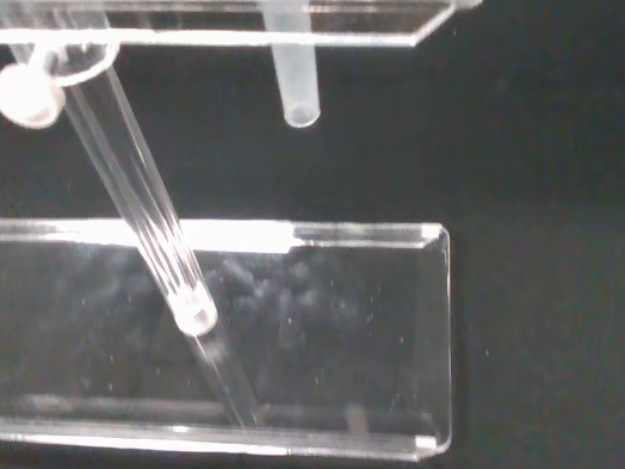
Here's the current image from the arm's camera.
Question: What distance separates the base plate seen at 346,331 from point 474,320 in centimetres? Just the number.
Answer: 4.9

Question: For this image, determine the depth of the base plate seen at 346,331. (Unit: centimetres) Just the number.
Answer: 28.2

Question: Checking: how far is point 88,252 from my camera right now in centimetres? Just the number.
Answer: 31.9

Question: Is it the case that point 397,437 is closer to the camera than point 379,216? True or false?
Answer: True.

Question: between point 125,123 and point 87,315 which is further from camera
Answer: point 87,315

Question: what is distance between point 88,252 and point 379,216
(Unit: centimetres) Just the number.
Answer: 12.7

